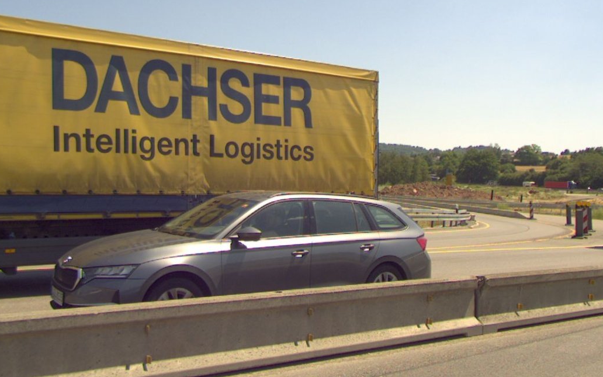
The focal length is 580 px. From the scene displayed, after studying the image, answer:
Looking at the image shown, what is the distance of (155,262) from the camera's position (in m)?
5.45

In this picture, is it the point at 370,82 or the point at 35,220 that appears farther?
the point at 370,82

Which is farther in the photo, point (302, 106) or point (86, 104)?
point (302, 106)

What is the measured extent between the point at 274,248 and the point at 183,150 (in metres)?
3.35

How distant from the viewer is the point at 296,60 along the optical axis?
9.95 meters

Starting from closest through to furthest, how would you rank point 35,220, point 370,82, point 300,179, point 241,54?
point 35,220
point 241,54
point 300,179
point 370,82

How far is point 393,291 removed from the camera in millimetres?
5721

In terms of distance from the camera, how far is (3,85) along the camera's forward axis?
7.18 m

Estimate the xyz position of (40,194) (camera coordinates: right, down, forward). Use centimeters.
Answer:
(-351, 8, 750)

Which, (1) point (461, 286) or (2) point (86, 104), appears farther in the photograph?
(2) point (86, 104)

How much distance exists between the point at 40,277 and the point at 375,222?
477 cm

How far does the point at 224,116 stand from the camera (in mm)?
9101

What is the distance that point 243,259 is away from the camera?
18.8 feet

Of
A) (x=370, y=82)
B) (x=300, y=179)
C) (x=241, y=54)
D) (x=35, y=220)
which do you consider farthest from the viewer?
(x=370, y=82)

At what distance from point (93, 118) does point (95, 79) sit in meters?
0.54

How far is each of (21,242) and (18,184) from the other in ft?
2.46

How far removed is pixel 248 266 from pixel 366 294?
1187mm

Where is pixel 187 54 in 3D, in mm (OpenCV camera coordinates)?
(-1773, -1989, 8769)

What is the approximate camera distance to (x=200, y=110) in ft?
29.0

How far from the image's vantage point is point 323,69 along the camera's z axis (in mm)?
10244

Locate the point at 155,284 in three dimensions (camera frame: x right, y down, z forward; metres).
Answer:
(-1.34, 0.85, 5.19)

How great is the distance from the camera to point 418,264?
7449 millimetres

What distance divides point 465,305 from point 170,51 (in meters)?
5.43
